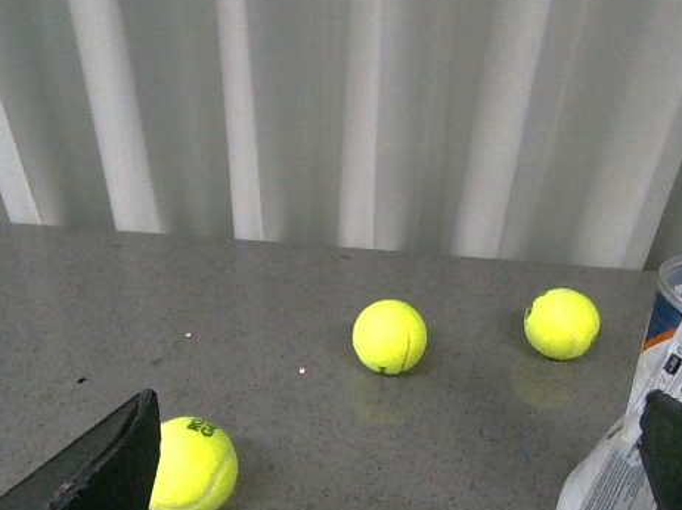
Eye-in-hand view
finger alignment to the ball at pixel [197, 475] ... left by 3.9 in, down by 8.4 in
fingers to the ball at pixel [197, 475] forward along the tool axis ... 7.3 in
